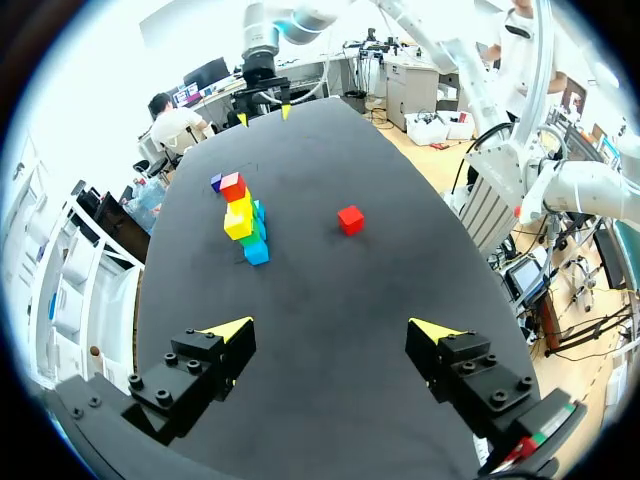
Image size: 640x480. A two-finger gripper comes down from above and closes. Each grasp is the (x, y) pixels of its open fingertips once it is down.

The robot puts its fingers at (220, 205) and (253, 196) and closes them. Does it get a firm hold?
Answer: Yes

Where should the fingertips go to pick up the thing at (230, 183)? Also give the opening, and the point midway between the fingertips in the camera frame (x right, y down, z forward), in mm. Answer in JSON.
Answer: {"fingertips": [[220, 209], [255, 195]], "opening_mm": 60, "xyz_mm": [-139, -64, 291]}

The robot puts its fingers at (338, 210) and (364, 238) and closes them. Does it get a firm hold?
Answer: Yes

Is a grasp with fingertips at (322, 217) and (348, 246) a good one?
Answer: No

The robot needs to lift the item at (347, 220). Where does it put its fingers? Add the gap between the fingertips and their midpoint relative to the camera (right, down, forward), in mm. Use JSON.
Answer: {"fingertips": [[336, 231], [364, 216]], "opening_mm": 54, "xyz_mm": [35, -35, 344]}

